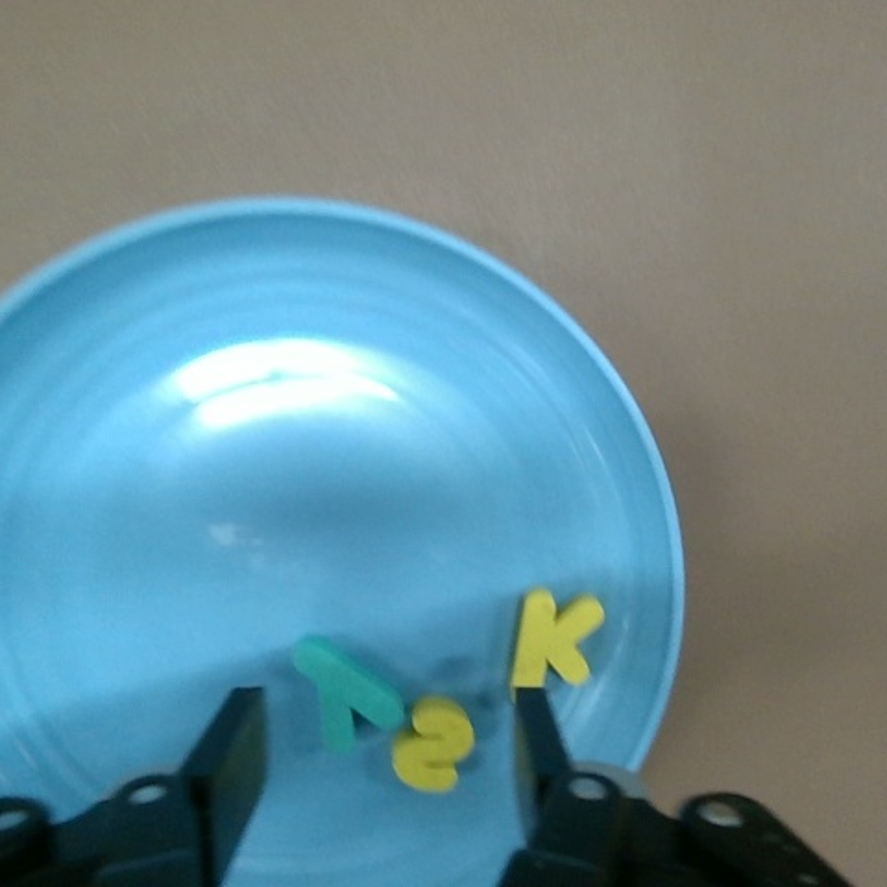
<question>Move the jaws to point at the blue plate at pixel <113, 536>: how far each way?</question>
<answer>7.3 cm to the left, then 3.8 cm up</answer>
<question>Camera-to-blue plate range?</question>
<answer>approx. 18.7 cm</answer>
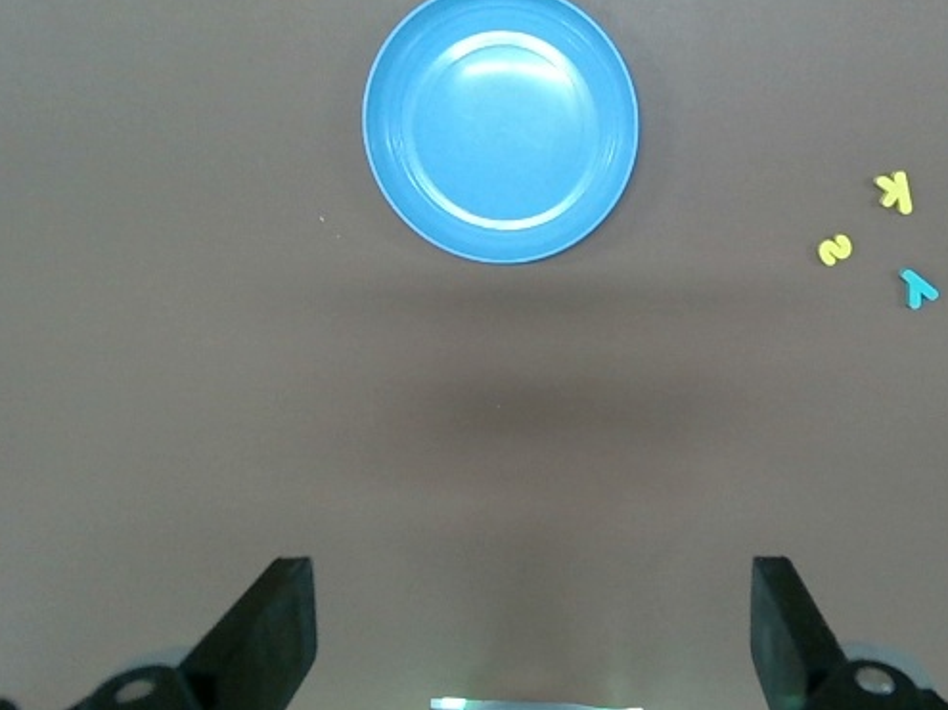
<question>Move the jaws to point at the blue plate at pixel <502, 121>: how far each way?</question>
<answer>4.9 cm to the left, then 15.5 cm up</answer>
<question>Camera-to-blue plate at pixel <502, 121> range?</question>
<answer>approx. 55.0 cm</answer>
